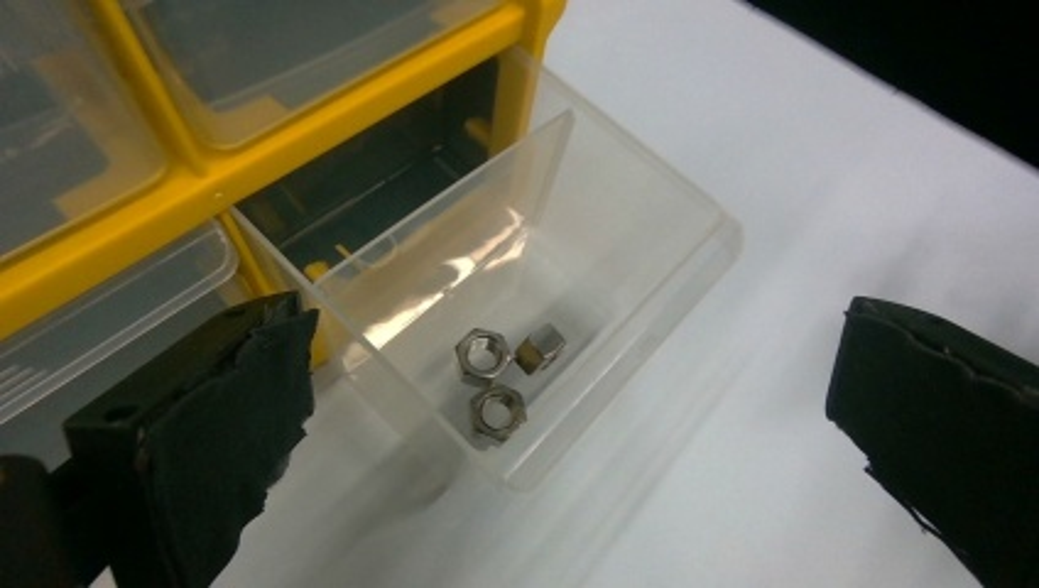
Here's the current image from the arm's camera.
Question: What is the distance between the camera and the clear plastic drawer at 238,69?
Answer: Somewhere near 13 centimeters.

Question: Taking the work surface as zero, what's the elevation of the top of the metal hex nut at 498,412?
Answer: Its top is 4 centimeters up.

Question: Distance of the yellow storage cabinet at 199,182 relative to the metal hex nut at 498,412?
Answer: About 13 centimeters.

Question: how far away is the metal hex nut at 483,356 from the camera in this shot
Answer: Roughly 25 centimeters from the viewpoint.

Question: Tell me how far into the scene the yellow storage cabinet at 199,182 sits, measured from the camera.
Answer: 14 centimeters or so.

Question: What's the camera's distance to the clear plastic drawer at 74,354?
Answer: About 13 centimeters from the camera.

